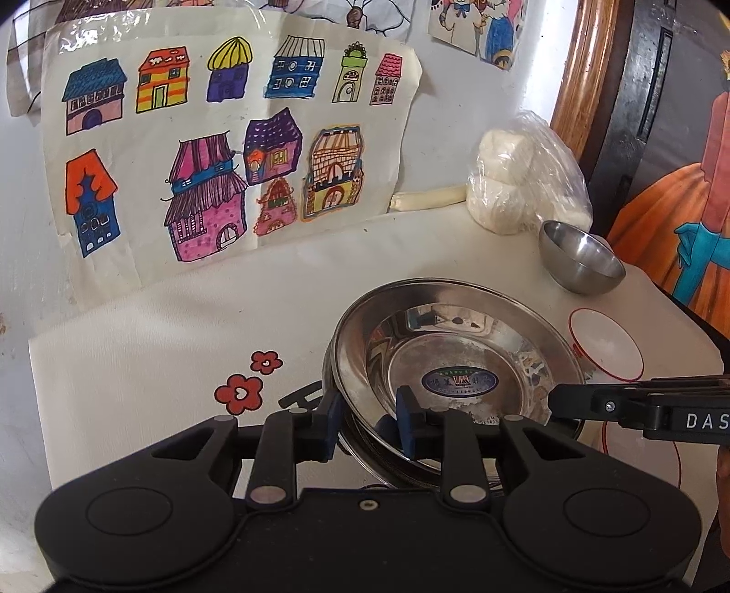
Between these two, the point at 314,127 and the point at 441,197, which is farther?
the point at 441,197

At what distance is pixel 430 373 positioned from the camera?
0.203m

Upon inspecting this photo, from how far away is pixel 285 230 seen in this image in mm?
335

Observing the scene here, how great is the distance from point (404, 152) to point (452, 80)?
0.432 ft

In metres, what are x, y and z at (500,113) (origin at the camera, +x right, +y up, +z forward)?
(0.233, 0.354, 0.492)

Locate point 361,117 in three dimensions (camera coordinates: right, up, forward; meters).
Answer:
(-0.007, 0.208, 0.318)

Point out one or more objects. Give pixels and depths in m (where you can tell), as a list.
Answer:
- shiny steel plate (456, 346): 0.220 m
- small steel bowl (580, 260)
- white table cover (136, 365): 0.198 m

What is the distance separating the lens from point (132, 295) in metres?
0.239

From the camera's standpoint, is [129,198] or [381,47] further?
[381,47]

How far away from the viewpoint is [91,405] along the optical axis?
0.165m

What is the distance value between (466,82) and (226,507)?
1.718ft

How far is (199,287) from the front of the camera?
0.263 m

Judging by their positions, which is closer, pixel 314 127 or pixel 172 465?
pixel 172 465

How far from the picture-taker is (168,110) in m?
0.185

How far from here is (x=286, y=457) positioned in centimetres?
7.3

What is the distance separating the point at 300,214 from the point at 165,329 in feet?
0.595

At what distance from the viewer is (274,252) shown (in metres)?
0.315

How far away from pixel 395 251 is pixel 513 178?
19.9 cm
